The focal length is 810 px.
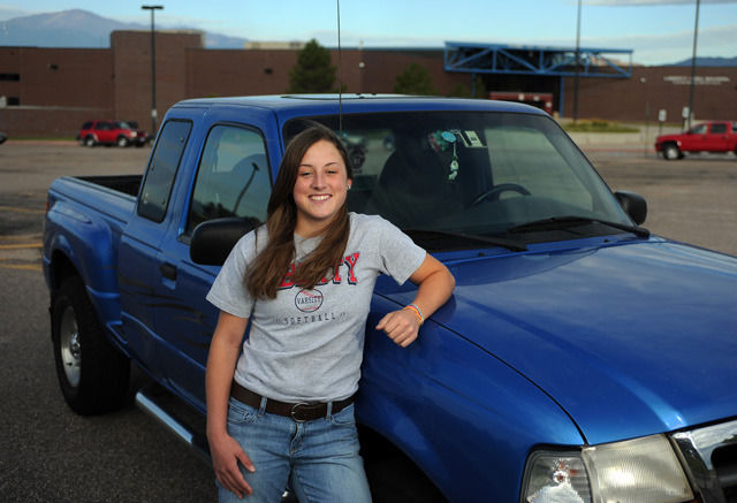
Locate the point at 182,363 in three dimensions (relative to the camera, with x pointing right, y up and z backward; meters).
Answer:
(-0.82, -0.49, -3.59)

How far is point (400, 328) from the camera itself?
2281mm

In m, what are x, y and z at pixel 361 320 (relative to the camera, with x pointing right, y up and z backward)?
(-0.02, -0.21, -2.45)

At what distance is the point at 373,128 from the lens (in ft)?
11.2

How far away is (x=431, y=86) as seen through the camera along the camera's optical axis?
7100cm

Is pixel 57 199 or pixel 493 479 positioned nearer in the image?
pixel 493 479

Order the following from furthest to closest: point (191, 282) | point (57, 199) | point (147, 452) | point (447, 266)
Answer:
point (57, 199) > point (147, 452) > point (191, 282) > point (447, 266)

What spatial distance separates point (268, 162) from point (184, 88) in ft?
235

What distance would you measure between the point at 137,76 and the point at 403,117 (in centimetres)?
7188

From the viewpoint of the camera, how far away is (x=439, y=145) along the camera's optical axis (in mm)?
3475

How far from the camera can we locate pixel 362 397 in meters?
2.48

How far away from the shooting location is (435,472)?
2139 mm

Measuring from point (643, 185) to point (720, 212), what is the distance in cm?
614

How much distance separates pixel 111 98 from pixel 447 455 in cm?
7624

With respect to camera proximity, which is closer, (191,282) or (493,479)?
(493,479)

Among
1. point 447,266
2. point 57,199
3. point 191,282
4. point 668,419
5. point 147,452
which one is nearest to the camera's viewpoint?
point 668,419

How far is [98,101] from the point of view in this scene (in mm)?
74000

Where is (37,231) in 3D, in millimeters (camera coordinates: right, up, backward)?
(-5085, 301, -12500)

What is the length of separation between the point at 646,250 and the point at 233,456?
5.93 feet

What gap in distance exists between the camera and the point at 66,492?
4.03m

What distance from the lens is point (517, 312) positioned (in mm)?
2387

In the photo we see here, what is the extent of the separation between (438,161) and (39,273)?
717cm

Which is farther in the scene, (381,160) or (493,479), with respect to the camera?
(381,160)
